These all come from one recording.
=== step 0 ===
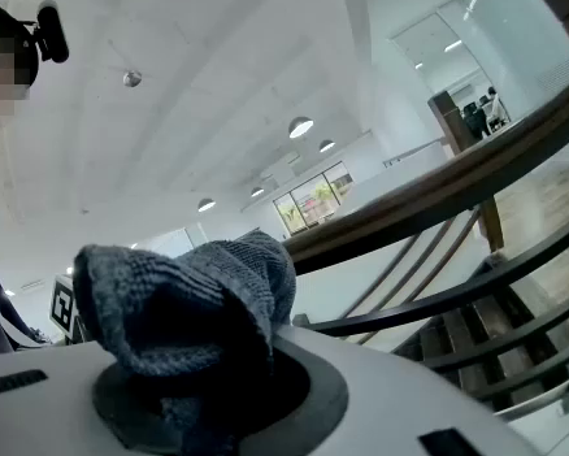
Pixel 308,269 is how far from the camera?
About 0.38 m

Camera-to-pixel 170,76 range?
About 2.13 m

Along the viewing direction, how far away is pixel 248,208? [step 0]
About 7.41 m

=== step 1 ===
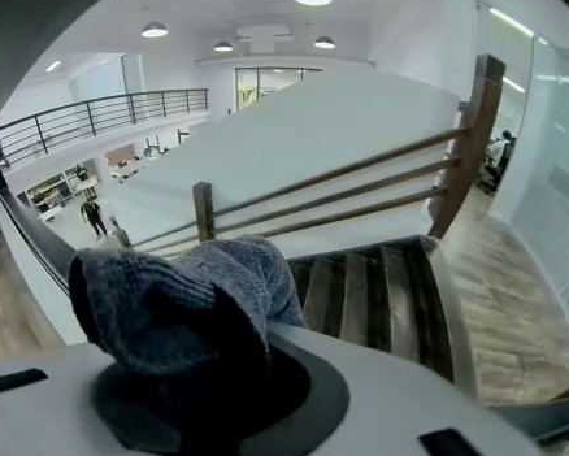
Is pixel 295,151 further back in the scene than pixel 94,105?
No

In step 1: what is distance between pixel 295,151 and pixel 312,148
About 0.12 m

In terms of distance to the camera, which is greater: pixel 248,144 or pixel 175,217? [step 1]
Pixel 175,217

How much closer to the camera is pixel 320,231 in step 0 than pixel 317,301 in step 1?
0.97 m

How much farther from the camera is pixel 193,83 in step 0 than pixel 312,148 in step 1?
1.11 m

